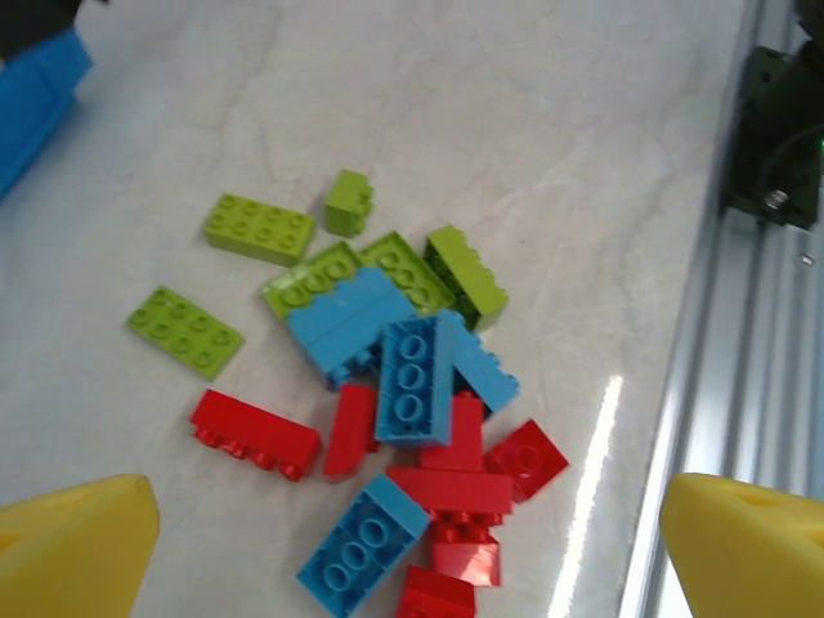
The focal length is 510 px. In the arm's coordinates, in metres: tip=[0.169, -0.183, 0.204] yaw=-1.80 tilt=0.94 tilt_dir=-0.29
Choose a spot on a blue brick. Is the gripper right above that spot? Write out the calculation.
Blue brick: pixel (384, 522)
Going straight down, the gripper lands at: (382, 545)
Offset right in the picture ≈ 0.001 m
Offset up in the picture ≈ 0.009 m
Picture right, in the arm's axes = (cos(yaw), sin(yaw)) = (cos(-1.80), sin(-1.80)) = (-0.227, -0.974)
Picture up, in the arm's axes = (-sin(yaw), cos(yaw)) = (0.974, -0.227)
Move = offset right · picture right + offset up · picture up = 0.001 · (-0.227, -0.974) + 0.009 · (0.974, -0.227) = (0.009, -0.003) m
New position = tip + move = (0.169, -0.183) + (0.009, -0.003) = (0.178, -0.186) m
Length of the move = √(0.009² + (-0.003)²) = 0.009 m
Lined up (within 0.02 m)? 0.009 < 0.02, so yes
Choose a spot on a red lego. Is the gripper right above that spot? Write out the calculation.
Red lego: pixel (245, 430)
Going straight down, the gripper lands at: (382, 545)
Offset right in the picture ≈ -0.068 m
Offset up in the picture ≈ 0.054 m
Picture right, in the arm's axes = (cos(yaw), sin(yaw)) = (cos(-1.80), sin(-1.80)) = (-0.227, -0.974)
Picture up, in the arm's axes = (-sin(yaw), cos(yaw)) = (0.974, -0.227)
Move = offset right · picture right + offset up · picture up = -0.068 · (-0.227, -0.974) + 0.054 · (0.974, -0.227) = (0.068, 0.054) m
New position = tip + move = (0.169, -0.183) + (0.068, 0.054) = (0.237, -0.129) m
Length of the move = √(0.068² + 0.054²) = 0.087 m
Lined up (within 0.02 m)? 0.087 ≥ 0.02, so no
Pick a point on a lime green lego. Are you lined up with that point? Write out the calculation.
Lime green lego: pixel (175, 325)
Going straight down, the gripper lands at: (382, 545)
Offset right in the picture ≈ -0.123 m
Offset up in the picture ≈ 0.121 m
Picture right, in the arm's axes = (cos(yaw), sin(yaw)) = (cos(-1.80), sin(-1.80)) = (-0.227, -0.974)
Picture up, in the arm's axes = (-sin(yaw), cos(yaw)) = (0.974, -0.227)
Move = offset right · picture right + offset up · picture up = -0.123 · (-0.227, -0.974) + 0.121 · (0.974, -0.227) = (0.146, 0.092) m
New position = tip + move = (0.169, -0.183) + (0.146, 0.092) = (0.315, -0.091) m
Length of the move = √(0.146² + 0.092²) = 0.173 m
Lined up (within 0.02 m)? 0.173 ≥ 0.02, so no
